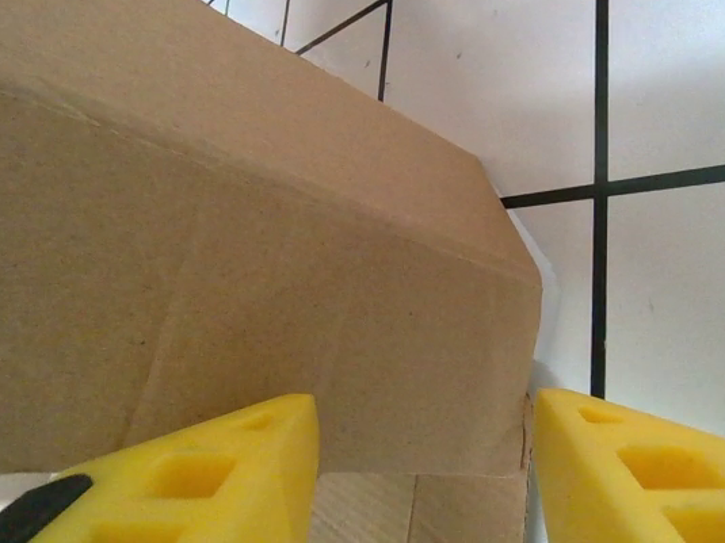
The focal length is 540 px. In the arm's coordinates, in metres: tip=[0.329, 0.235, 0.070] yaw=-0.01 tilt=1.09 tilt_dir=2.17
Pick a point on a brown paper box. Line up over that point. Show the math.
Brown paper box: pixel (250, 232)
Where the gripper would land: (600, 417)
Gap right in the image ≈ -0.002 m
Gap up in the image ≈ 0.028 m
Image right, in the arm's axes = (cos(yaw), sin(yaw)) = (cos(-0.01), sin(-0.01)) = (1.000, -0.010)
Image up, in the arm's axes = (-sin(yaw), cos(yaw)) = (0.010, 1.000)
Move = gap right × image right + gap up × image up = -0.002 × (1.000, -0.010) + 0.028 × (0.010, 1.000) = (-0.002, 0.028) m
Goal = tip + move = (0.329, 0.235) + (-0.002, 0.028) = (0.327, 0.263) m
Distance to move = √((-0.002)² + 0.028²) = 0.028 m
Lined up before moving (within 0.02 m)? 0.028 ≥ 0.02, so no
